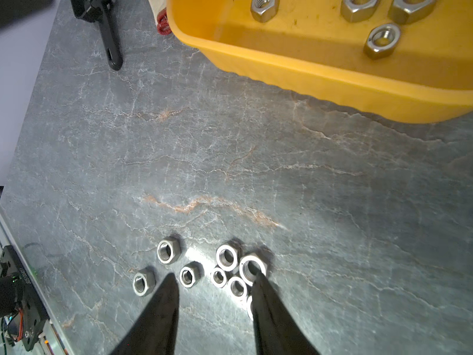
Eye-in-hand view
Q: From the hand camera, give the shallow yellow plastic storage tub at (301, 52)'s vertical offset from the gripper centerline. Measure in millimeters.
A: Up by 98 millimetres.
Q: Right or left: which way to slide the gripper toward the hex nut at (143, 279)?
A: Left.
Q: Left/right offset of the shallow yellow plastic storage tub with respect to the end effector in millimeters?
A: Right by 76 millimetres.
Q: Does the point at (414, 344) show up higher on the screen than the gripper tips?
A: No.
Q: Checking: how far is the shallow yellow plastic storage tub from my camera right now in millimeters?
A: 173 millimetres.
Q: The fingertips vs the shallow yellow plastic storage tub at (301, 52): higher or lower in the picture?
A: Lower.
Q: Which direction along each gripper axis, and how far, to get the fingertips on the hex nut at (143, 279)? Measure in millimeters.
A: Left by 79 millimetres, down by 111 millimetres and forward by 87 millimetres.
